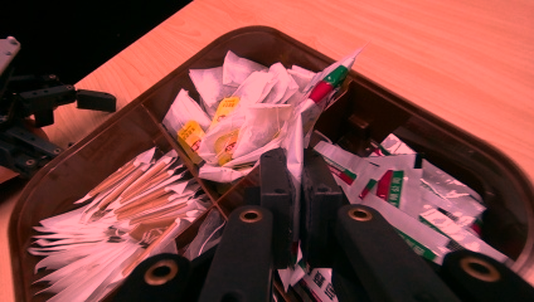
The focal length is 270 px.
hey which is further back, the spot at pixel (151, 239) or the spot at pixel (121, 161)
The spot at pixel (121, 161)
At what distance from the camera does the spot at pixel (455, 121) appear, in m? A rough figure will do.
About 0.21 m
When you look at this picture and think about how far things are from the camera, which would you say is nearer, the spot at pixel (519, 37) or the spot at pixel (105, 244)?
The spot at pixel (105, 244)
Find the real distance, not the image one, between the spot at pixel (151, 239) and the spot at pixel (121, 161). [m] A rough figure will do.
About 0.11 m
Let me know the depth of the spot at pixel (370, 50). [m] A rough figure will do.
About 0.28 m
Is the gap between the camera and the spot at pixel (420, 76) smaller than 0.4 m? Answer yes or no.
Yes
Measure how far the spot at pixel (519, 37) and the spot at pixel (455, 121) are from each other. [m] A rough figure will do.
About 0.11 m
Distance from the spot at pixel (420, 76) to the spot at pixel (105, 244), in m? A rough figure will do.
About 0.28 m
